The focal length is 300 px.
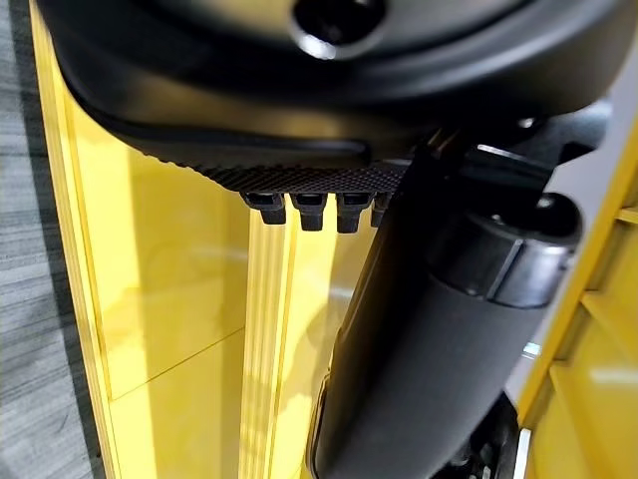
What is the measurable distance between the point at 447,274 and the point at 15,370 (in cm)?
86.0

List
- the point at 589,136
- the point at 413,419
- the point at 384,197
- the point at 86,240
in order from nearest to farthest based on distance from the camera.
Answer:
the point at 589,136 < the point at 413,419 < the point at 384,197 < the point at 86,240

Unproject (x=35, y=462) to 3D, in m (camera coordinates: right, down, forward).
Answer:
(-0.668, 0.471, 0.661)

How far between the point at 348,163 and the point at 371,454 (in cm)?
8.1

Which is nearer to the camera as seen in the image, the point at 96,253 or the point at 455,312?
the point at 455,312

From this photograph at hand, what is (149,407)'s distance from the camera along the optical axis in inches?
25.29

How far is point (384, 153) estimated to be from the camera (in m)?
0.073

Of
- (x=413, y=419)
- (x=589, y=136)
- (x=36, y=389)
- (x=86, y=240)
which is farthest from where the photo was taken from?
(x=36, y=389)

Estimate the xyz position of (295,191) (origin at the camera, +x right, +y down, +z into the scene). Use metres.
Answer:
(-0.014, -0.022, 0.108)

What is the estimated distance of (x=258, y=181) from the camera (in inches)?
3.70

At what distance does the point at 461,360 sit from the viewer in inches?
2.94

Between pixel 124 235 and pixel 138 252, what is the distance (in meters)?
0.043

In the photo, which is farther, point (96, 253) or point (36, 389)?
point (36, 389)

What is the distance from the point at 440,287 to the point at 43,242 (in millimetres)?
763

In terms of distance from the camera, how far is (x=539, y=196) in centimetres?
6.5

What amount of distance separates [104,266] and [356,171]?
0.545 metres

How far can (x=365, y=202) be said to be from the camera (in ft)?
0.398

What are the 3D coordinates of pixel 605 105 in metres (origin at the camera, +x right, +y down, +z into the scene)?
(0.051, -0.027, 0.057)

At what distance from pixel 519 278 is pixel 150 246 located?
60.5cm

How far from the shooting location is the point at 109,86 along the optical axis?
2.03 inches

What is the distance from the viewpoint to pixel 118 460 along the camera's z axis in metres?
0.608

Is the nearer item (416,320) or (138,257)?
(416,320)

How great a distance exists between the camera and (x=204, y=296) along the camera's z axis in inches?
27.38
